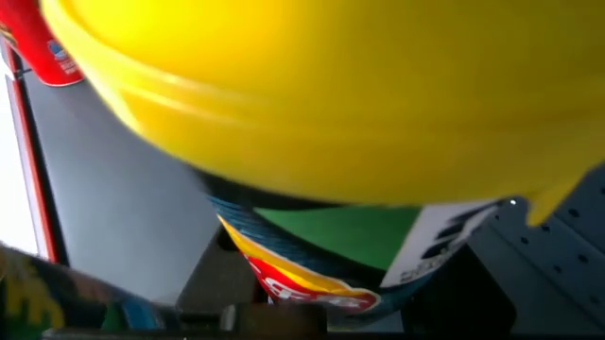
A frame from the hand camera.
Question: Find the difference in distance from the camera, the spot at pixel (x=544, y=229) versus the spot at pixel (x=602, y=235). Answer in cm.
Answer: 2.9

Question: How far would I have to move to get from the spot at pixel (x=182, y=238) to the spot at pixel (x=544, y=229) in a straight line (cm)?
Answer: 25.7

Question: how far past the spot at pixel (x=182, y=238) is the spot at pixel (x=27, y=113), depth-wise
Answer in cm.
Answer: 8.1

